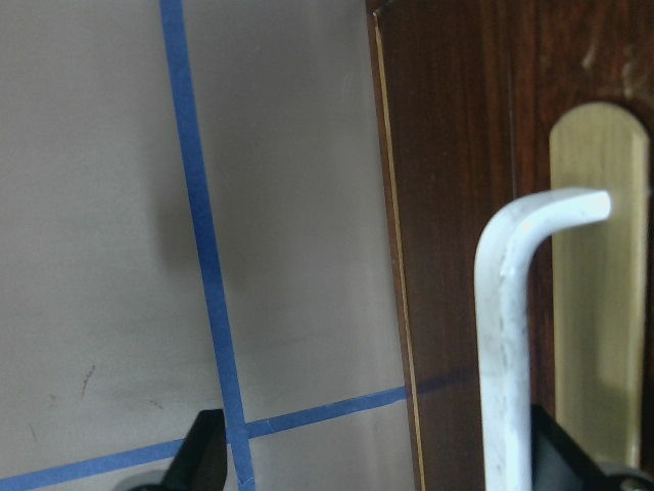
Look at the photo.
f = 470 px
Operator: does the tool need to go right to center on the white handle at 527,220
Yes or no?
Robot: Yes
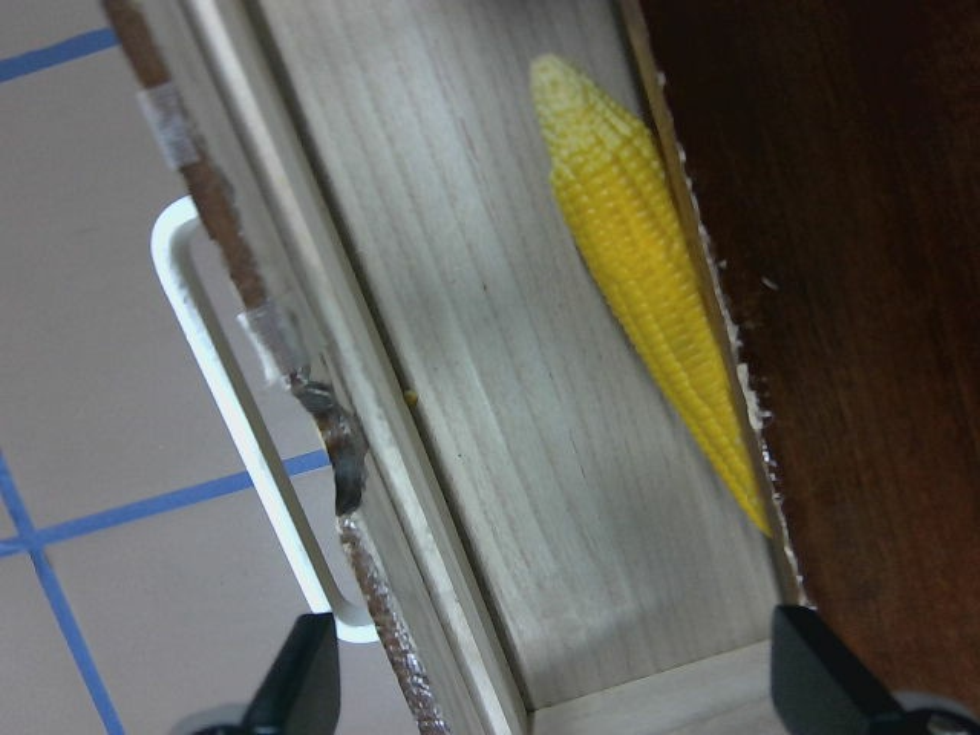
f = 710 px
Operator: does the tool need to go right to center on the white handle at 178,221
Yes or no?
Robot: No
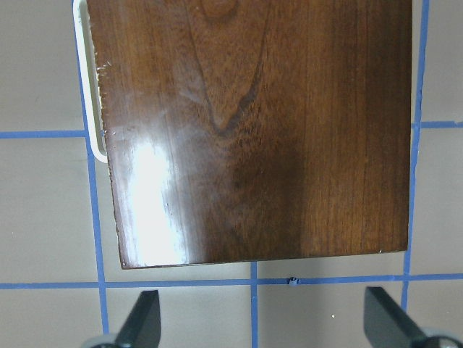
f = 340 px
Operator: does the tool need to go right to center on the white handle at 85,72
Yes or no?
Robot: No
